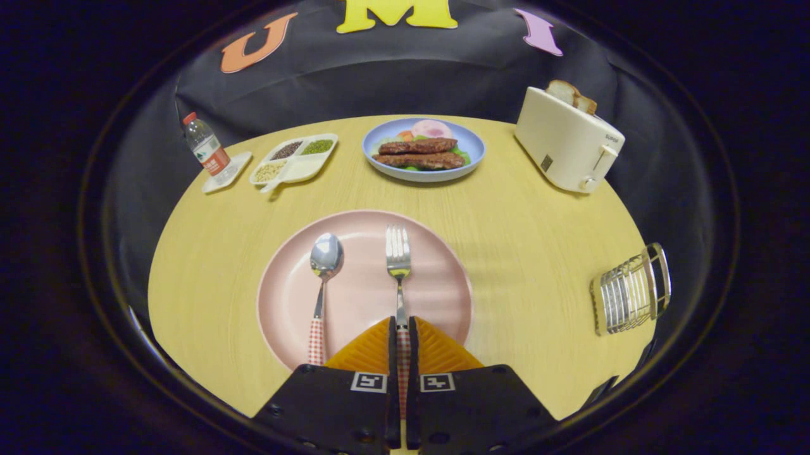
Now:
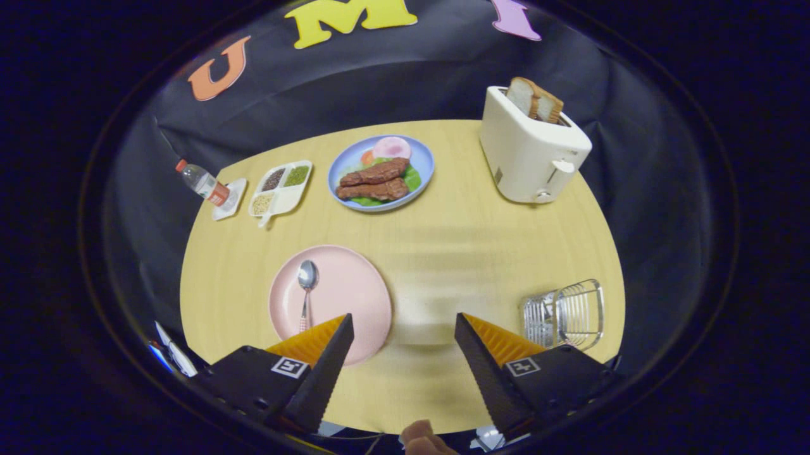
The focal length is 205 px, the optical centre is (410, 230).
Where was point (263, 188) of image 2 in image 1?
[272, 158]
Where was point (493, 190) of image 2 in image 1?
[539, 178]
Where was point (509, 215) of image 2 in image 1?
[560, 201]
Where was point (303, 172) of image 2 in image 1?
[326, 144]
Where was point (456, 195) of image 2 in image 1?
[506, 178]
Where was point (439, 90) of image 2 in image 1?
[469, 91]
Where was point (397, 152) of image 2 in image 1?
[438, 134]
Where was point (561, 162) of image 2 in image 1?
[608, 147]
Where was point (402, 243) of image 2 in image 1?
[461, 218]
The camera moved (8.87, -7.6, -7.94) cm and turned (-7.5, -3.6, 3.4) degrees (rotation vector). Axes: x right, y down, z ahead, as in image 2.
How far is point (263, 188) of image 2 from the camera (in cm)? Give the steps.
In image 1: (272, 158)
Lens distortion: too large to triangulate
Estimated depth ~ 39.2 cm
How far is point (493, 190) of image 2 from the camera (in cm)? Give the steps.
In image 1: (539, 178)
Lens distortion: too large to triangulate
Estimated depth ~ 35.5 cm
